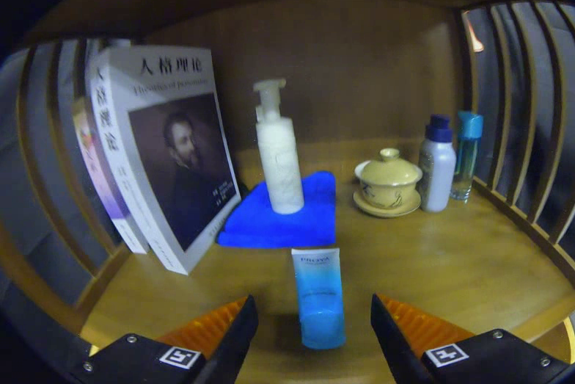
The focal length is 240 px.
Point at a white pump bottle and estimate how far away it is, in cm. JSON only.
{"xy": [273, 125], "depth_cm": 24.5}
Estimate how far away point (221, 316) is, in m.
0.11
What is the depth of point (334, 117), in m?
0.34
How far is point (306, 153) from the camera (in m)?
0.37
